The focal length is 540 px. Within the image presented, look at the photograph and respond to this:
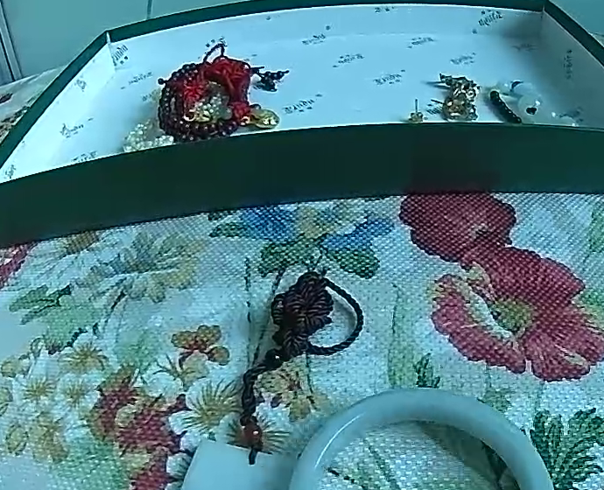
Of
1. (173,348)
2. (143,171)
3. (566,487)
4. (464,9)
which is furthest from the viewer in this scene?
(464,9)

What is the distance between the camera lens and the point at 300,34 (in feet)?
1.259

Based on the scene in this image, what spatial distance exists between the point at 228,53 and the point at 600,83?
25.3 cm

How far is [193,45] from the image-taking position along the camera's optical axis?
15.31 inches

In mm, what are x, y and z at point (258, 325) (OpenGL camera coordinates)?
(-15, -27, -184)

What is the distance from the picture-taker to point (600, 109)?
273 mm

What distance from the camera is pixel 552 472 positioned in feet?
0.421

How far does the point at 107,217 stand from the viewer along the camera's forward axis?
236mm

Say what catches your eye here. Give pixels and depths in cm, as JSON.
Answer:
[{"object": "shallow green box", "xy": [331, 174], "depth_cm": 22.2}, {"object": "flat white pendant", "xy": [213, 489], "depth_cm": 13.6}]

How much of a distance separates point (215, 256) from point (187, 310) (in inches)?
1.11

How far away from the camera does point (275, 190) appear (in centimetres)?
22.8

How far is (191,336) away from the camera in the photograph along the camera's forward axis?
0.609ft

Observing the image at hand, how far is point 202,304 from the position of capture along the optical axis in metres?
0.196

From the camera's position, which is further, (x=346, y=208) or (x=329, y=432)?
(x=346, y=208)

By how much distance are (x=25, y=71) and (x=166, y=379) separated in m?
0.474

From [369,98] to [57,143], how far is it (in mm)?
193

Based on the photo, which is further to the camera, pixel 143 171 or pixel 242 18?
pixel 242 18

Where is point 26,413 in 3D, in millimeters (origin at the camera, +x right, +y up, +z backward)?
(-104, -53, -171)
